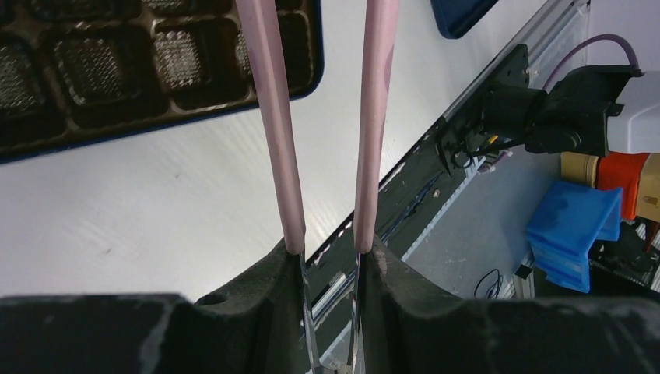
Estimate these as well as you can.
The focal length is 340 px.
Depth comparison of the surface at <502, 153> and the surface at <642, 213>: the farther is the surface at <642, 213>.
Depth comparison of the surface at <145, 209> and the surface at <512, 79>: the farther is the surface at <512, 79>.
Depth comparison of the surface at <62, 51> and the surface at <630, 160>: the farther is the surface at <630, 160>.
The real-world distance between the surface at <502, 153> and the surface at <277, 297> is approximately 51.7 cm.
The surface at <277, 297> appears at a camera distance of 7.3 cm.
The Euclidean distance from the surface at <62, 51> to the surface at <145, 209> measures 11.1 cm.
In the real scene, the surface at <642, 213> and the surface at <630, 160> are separated by 12.3 cm, point to point.
